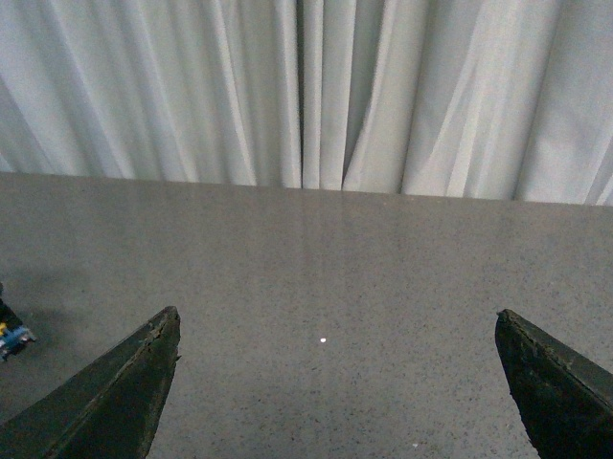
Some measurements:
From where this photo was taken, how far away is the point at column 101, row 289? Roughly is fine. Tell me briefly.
It's 48 cm away.
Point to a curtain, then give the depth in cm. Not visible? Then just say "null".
column 306, row 96, 59 cm
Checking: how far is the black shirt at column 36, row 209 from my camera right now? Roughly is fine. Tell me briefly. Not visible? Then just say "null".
null
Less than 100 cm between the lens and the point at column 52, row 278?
yes
